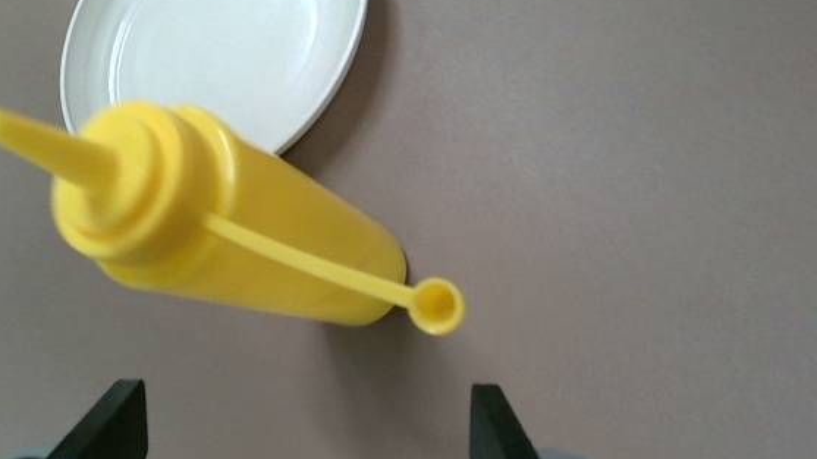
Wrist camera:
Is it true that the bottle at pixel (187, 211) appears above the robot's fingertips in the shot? Yes.
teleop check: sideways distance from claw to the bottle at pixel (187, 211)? Left: 25 mm.
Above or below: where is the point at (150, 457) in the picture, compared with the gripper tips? Below.
